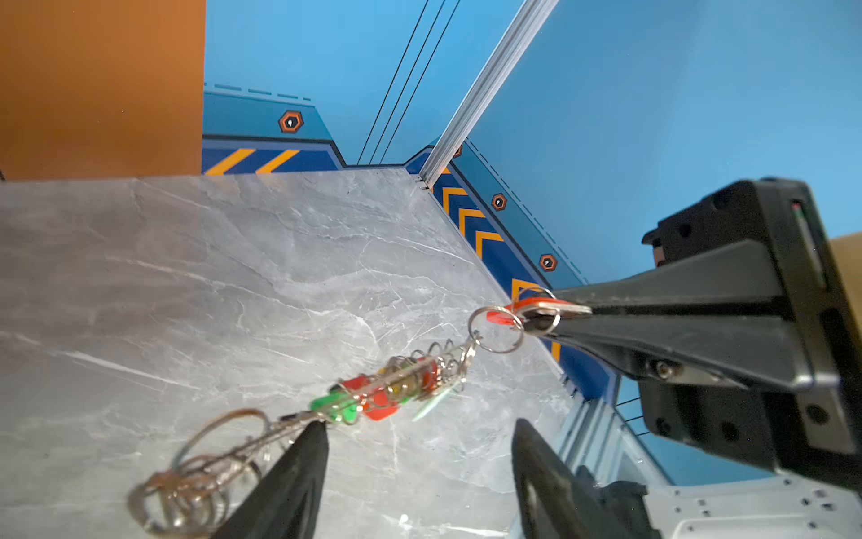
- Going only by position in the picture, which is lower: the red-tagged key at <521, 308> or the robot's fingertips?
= the robot's fingertips
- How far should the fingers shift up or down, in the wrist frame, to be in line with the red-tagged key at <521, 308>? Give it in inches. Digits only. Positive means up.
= 0.8
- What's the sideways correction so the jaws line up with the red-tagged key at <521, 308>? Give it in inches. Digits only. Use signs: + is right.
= 1.6
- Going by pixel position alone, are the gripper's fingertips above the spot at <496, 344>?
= no
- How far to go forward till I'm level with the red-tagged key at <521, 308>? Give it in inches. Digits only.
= 1.4
